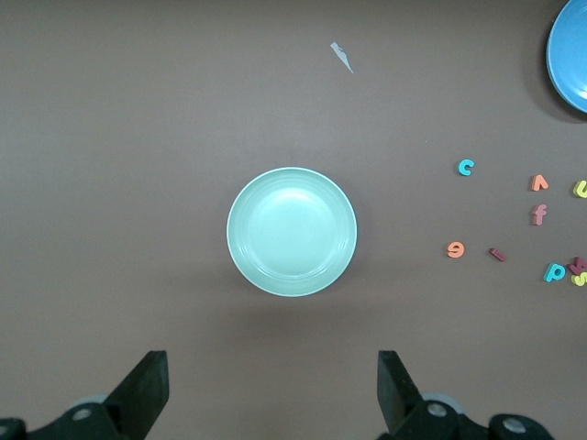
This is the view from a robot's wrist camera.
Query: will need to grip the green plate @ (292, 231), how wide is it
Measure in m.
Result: Roughly 0.198 meters.
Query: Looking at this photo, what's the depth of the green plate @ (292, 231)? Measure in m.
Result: Roughly 0.557 meters.
